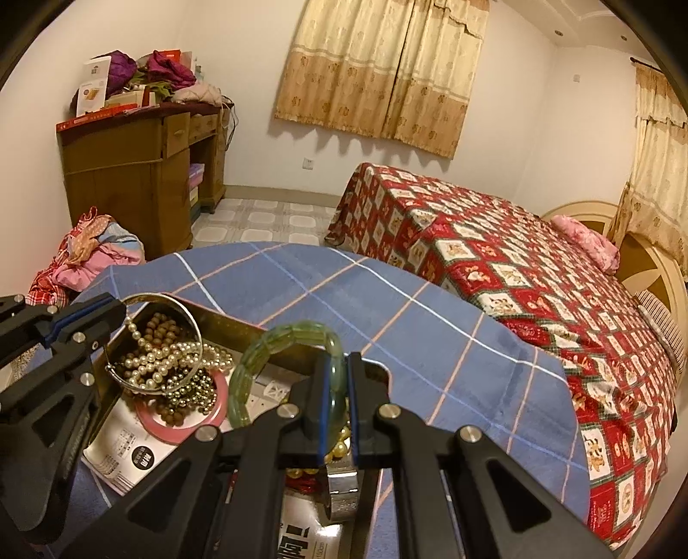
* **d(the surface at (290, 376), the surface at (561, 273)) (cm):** 90.1
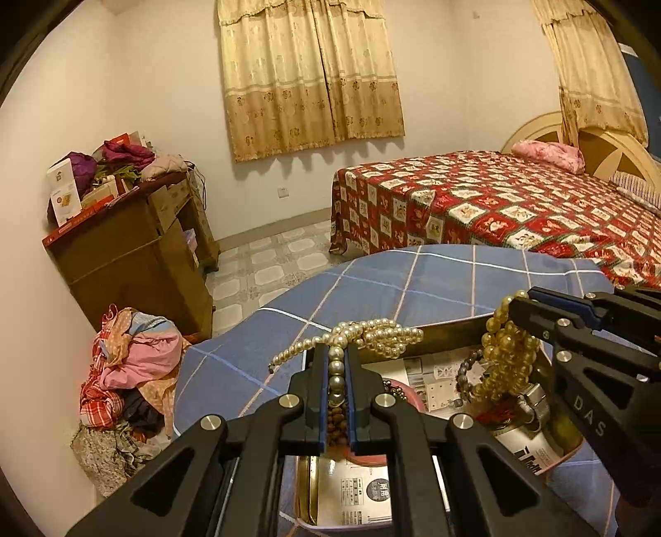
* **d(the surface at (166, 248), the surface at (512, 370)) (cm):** 108.7
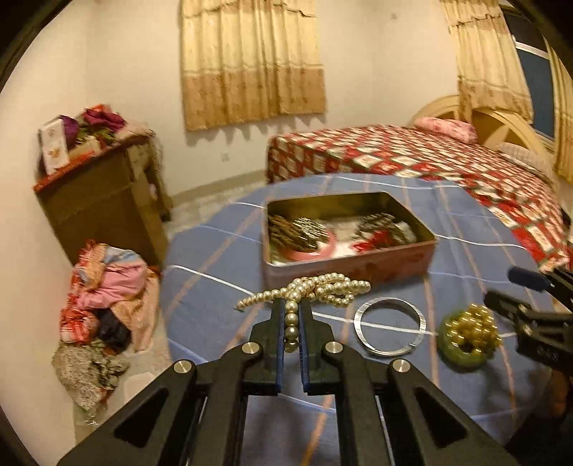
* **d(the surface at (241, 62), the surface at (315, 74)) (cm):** 81.5
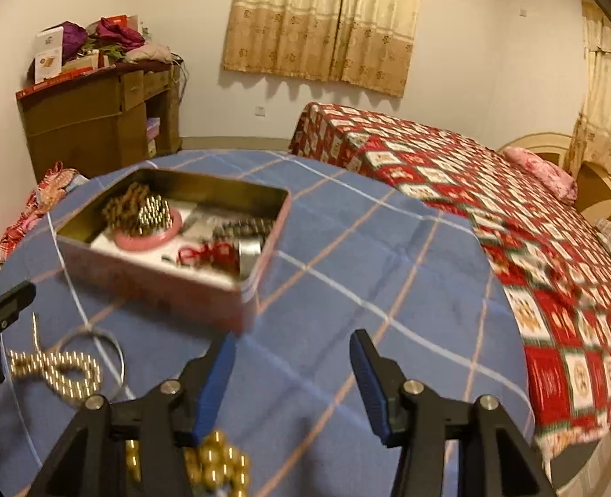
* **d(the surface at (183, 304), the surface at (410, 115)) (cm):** 263.4
